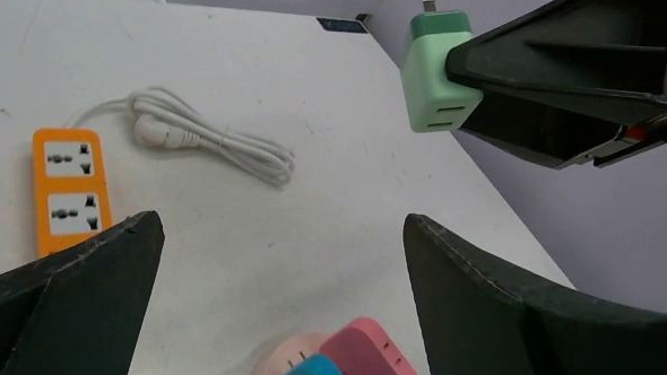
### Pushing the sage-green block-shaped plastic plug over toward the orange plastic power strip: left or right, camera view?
Left

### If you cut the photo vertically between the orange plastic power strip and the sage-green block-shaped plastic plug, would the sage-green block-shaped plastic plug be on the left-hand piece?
No

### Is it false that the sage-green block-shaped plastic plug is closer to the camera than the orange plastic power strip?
No

